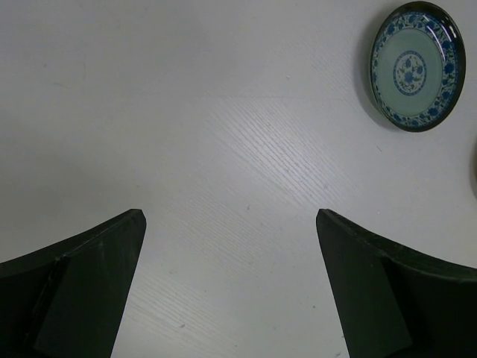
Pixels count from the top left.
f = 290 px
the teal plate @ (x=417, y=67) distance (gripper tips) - 14 inches
